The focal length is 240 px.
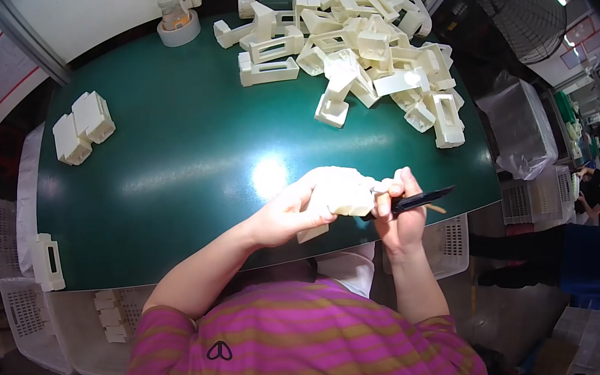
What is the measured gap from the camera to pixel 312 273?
0.426 m

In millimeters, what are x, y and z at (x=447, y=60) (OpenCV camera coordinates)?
(414, -367, 495)

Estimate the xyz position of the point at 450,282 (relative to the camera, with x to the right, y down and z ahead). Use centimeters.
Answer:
(104.9, 62.1, 128.2)

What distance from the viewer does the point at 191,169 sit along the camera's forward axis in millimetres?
372

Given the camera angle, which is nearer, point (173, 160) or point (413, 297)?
point (413, 297)

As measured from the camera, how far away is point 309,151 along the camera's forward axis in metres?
0.409

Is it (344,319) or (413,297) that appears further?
(413,297)

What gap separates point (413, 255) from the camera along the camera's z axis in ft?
0.964

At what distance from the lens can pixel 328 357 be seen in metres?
0.191

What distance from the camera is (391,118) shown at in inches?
17.62

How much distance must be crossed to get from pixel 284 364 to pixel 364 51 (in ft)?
1.606

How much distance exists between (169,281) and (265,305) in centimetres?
14.5

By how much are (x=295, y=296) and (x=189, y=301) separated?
0.144 metres

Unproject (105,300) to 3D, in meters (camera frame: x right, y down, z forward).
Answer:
(-0.735, 0.409, 0.582)

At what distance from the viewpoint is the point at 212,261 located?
274 millimetres

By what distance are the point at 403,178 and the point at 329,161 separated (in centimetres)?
16.2

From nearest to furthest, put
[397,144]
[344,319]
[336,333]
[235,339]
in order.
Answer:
1. [235,339]
2. [336,333]
3. [344,319]
4. [397,144]

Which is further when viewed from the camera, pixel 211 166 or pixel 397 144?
pixel 397 144

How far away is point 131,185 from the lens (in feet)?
1.136

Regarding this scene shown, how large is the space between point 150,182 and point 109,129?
0.549ft

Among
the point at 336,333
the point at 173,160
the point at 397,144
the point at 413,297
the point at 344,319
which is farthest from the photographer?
the point at 397,144

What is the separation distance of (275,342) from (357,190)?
188 mm

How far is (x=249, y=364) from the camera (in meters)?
0.174
